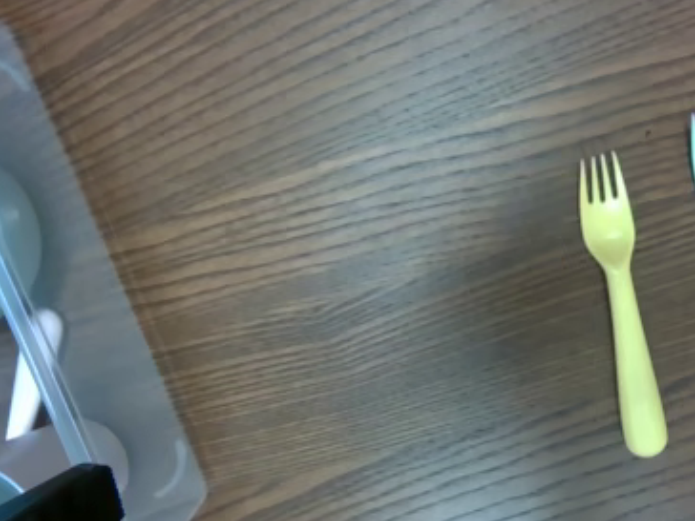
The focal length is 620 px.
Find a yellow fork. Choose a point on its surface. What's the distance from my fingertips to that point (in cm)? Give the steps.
Where the fingertips would meet: pixel (401, 501), depth: about 9.5 cm
Yellow fork: pixel (606, 212), depth: about 30.9 cm
Forward = object depth - fingertip depth = 30.9 - 9.5 = 21.4 cm
Right of the fingertips: about 10.1 cm
Down from the fingertips: about -6.6 cm
Total distance = sqrt(forward^2 + right^2 + down^2) = sqrt(21.4^2 + 10.1^2 + (-6.6)^2) = 24.6 cm
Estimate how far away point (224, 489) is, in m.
0.367
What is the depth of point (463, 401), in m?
0.341
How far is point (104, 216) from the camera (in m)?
0.350
